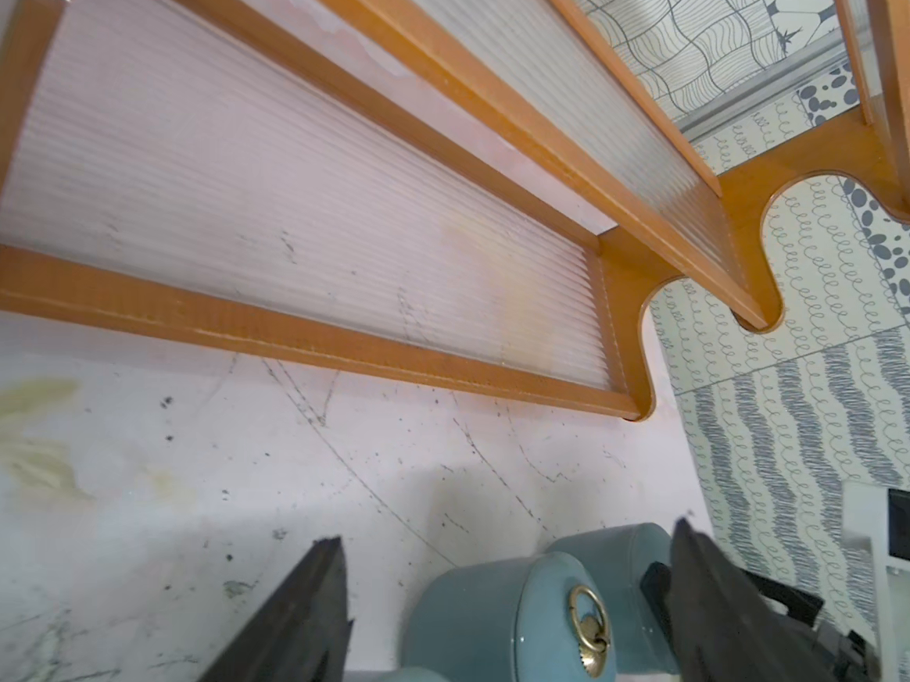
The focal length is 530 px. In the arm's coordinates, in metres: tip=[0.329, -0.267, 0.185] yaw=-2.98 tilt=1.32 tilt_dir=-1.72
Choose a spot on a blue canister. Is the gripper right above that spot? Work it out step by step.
Blue canister: at (502, 640)
Spot straight below the gripper: (126, 652)
Offset right in the picture ≈ 0.117 m
Offset up in the picture ≈ 0.008 m
Picture right, in the arm's axes = (cos(yaw), sin(yaw)) = (cos(-2.98), sin(-2.98)) = (-0.987, -0.161)
Picture up, in the arm's axes = (-sin(yaw), cos(yaw)) = (0.161, -0.987)
Move = offset right * picture right + offset up * picture up = 0.117 * (-0.987, -0.161) + 0.008 * (0.161, -0.987) = (-0.114, -0.027) m
Target = tip + move = (0.329, -0.267) + (-0.114, -0.027) = (0.215, -0.294) m
Length of the move = sqrt((-0.114)^2 + (-0.027)^2) = 0.117 m
Lined up (within 0.02 m)? 0.117 >= 0.02, so no
